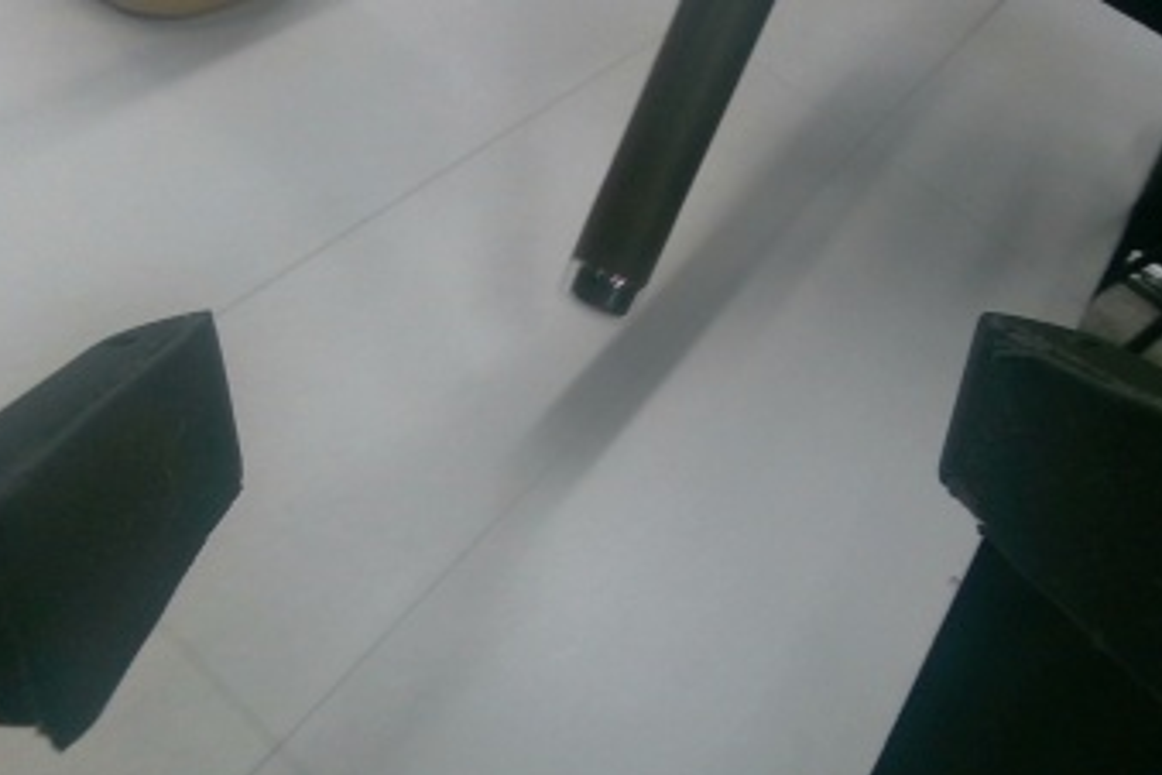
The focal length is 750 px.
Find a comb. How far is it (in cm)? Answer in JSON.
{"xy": [663, 156], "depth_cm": 16.0}
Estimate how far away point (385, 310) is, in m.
0.21
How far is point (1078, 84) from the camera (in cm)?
37.5
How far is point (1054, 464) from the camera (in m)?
0.07
